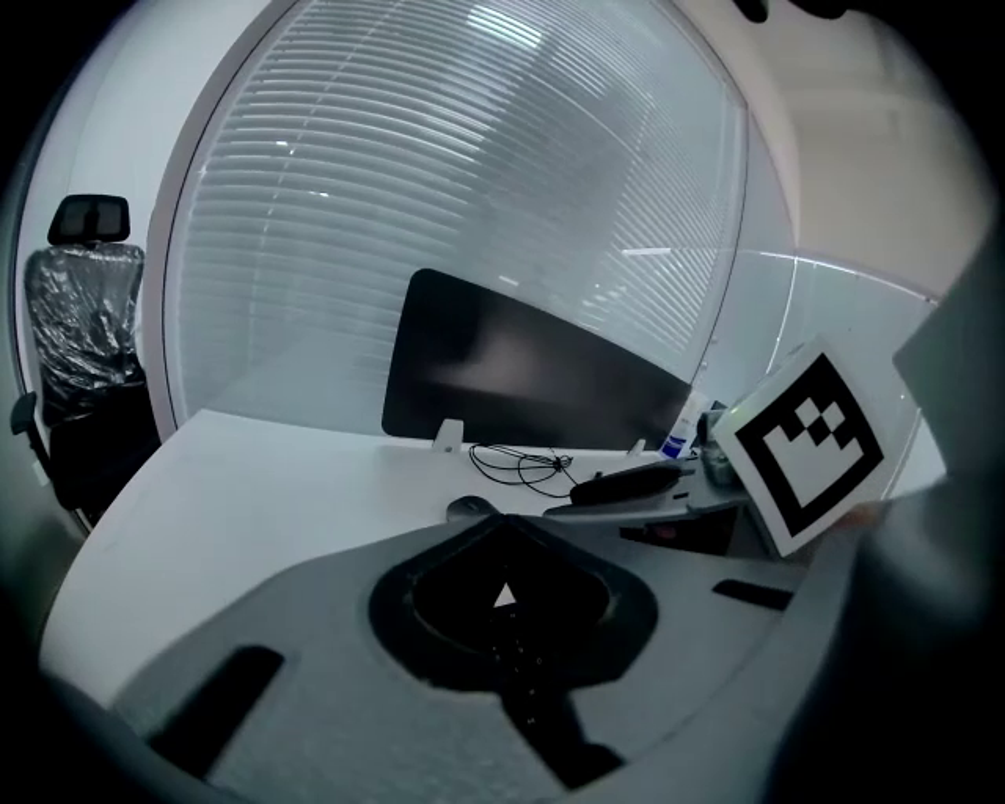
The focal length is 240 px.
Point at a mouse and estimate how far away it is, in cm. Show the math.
Location: (468, 507)
Endpoints: (446, 511), (490, 503)
Size in pixels = √((490 − 446)² + (511 − 503)²) = 45 px
Actual size ≈ 5.2 cm
Distance from the camera = focal length × actual size ÷ size in pixels = 240 × 5.2 ÷ 45 = 27.7 cm
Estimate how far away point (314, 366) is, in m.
0.276
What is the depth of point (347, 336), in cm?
28.3
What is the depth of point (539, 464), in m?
0.424
